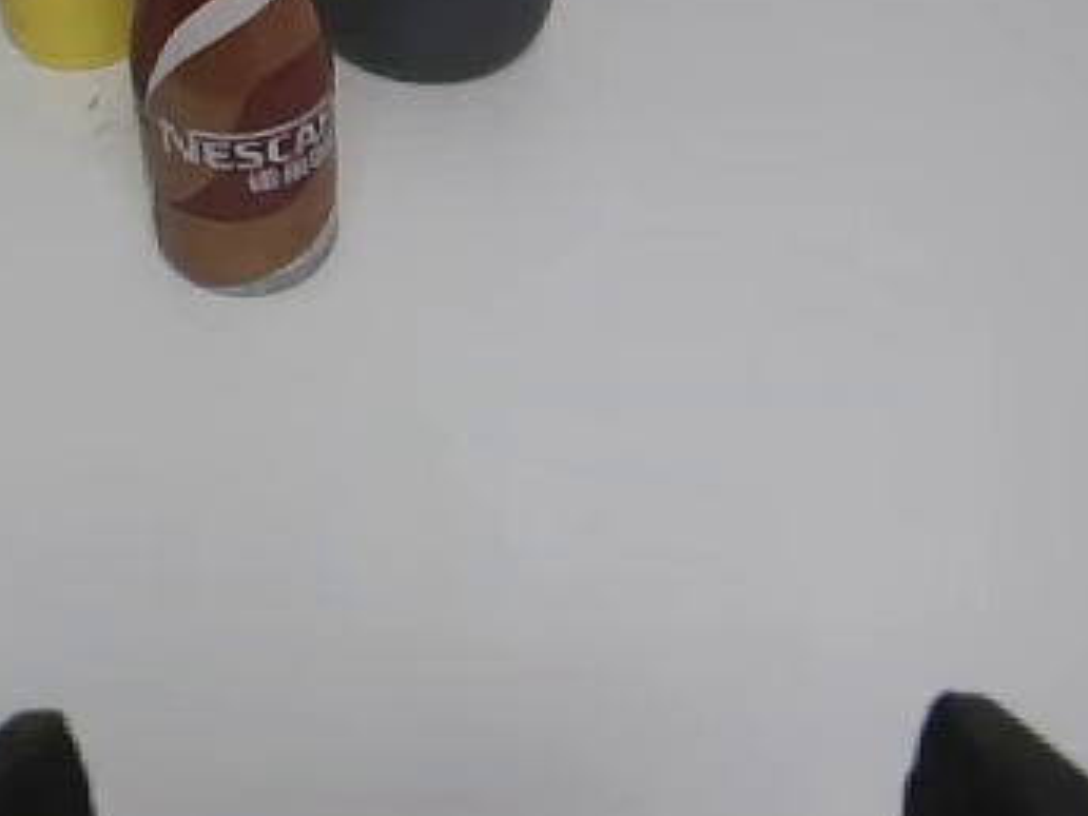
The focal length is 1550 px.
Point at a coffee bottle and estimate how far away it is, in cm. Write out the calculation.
Position in the image: (235, 68)
Edge pixels: (133, 49), (322, 43)
Size in pixels = √((322 − 133)² + (49 − 43)²) = 189 px
True size ≈ 5.0 cm
Depth = focal length × true size ÷ size in pixels = 1550 × 5.0 ÷ 189 = 41.0 cm
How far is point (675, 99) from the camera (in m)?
0.54
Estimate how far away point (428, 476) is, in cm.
43.3
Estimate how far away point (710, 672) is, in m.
0.40
